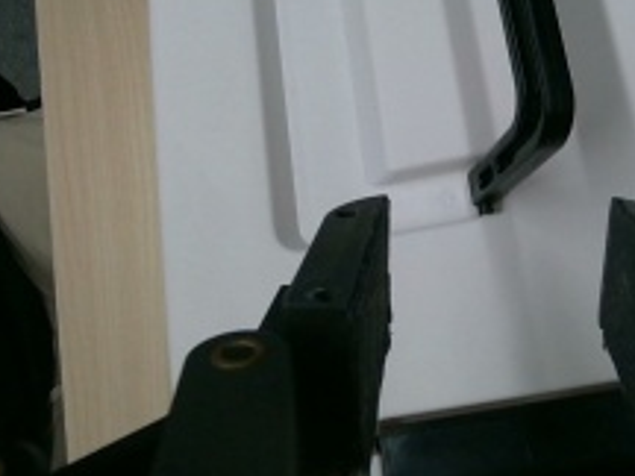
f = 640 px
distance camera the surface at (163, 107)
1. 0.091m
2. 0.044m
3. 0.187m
3.
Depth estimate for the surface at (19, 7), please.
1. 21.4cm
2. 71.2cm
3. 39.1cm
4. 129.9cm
4.
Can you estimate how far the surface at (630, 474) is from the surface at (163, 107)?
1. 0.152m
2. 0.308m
1.
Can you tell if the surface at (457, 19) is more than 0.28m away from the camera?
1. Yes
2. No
2.
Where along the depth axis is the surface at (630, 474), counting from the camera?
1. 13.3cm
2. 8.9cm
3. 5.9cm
1.
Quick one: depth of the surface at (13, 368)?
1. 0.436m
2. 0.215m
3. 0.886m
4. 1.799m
1.
